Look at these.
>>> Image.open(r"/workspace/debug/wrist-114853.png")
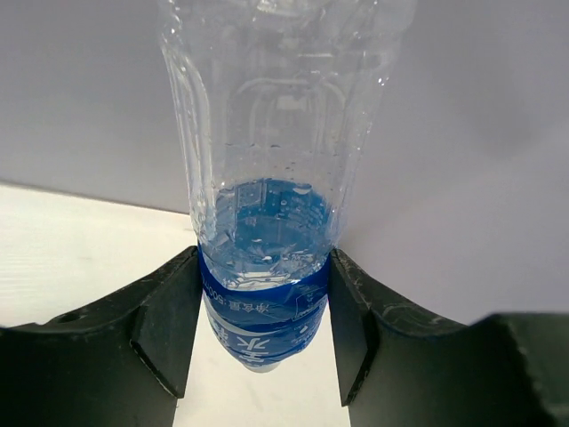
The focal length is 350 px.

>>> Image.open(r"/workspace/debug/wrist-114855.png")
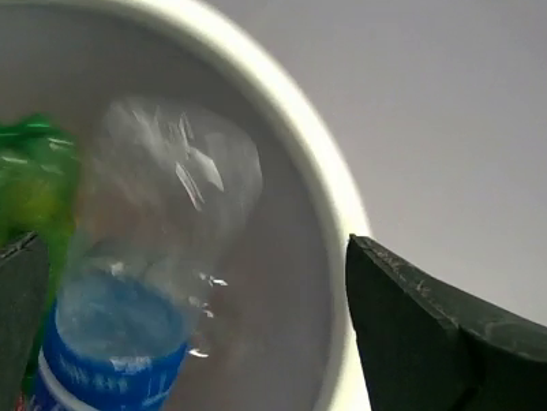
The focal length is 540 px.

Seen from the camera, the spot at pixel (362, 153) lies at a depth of 53.2 cm.
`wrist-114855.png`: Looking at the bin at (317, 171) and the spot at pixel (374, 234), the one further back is the spot at pixel (374, 234).
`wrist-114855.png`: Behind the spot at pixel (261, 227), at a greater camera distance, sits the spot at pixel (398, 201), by 28.2 cm.
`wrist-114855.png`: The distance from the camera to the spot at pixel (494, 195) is 54.9 cm.
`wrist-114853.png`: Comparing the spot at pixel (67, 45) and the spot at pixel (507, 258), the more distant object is the spot at pixel (507, 258).
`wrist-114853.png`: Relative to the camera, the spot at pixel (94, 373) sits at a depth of 6.3 cm.
